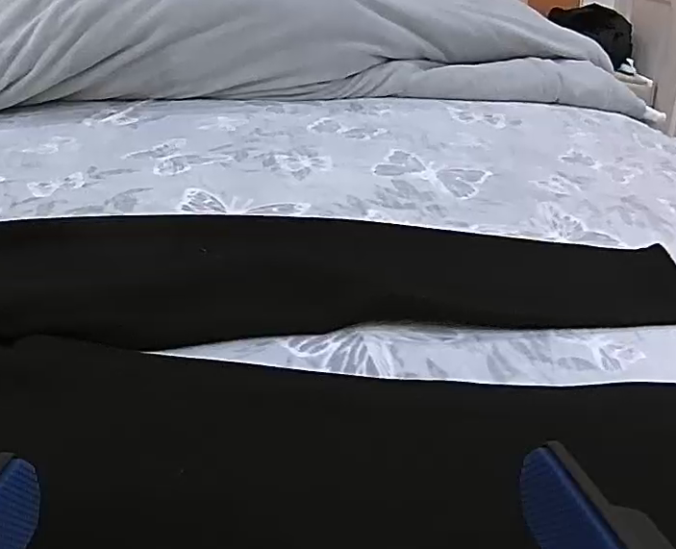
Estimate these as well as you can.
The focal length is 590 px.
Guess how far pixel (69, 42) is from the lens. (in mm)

I'd estimate 796 millimetres.

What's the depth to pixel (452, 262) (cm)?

It's 46.5 centimetres away.

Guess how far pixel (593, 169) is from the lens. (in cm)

The depth is 75.3 centimetres.

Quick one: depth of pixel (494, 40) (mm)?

Approximately 1084 millimetres.

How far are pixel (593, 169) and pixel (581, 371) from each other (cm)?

Around 47.6 centimetres, point to point.

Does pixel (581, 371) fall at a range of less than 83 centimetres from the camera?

yes

